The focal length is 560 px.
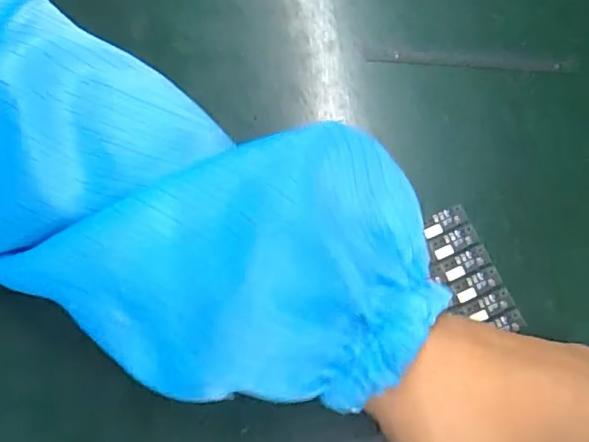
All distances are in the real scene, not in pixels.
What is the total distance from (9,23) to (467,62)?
0.19m

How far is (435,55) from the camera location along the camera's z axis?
10.30 inches

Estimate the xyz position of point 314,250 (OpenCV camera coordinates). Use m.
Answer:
(0.005, 0.008, 0.150)

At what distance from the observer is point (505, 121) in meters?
0.25

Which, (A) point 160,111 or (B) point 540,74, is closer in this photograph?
(A) point 160,111

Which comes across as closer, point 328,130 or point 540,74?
point 328,130

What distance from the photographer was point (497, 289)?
0.23 metres

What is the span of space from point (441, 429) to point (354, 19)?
19.3 cm

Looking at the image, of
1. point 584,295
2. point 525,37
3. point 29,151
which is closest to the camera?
point 29,151

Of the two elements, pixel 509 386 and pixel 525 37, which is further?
pixel 525 37

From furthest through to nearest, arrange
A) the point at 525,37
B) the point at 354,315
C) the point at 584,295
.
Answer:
1. the point at 525,37
2. the point at 584,295
3. the point at 354,315

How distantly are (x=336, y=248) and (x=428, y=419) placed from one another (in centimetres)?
5.5

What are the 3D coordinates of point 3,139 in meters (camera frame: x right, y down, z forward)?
(-0.091, -0.026, 0.180)

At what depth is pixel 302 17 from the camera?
269mm

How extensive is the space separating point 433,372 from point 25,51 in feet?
0.53

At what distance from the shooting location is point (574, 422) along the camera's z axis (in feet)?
0.51

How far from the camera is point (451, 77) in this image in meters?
0.26

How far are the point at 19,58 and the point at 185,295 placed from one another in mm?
96

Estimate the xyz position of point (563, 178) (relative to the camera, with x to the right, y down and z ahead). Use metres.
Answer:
(0.120, -0.019, 0.244)

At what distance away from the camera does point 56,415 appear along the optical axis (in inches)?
8.91

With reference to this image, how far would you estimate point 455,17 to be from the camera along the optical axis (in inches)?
10.39

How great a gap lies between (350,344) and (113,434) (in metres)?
0.12

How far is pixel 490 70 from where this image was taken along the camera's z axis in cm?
25.7
